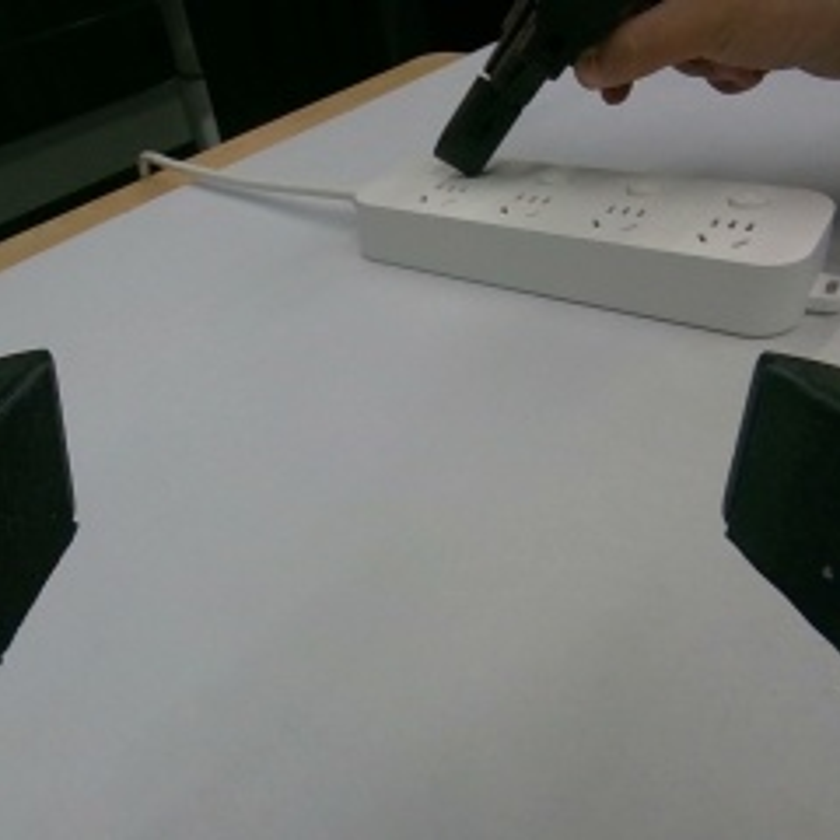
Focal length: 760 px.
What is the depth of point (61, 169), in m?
1.747
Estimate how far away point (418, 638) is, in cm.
21.1
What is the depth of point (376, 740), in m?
0.189
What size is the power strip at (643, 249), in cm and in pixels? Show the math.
Actual size ≈ 19.5 cm
Opposite edges: (363, 222), (819, 266)
Size in the image = √((819 − 363)² + (266 − 222)²) = 458 px
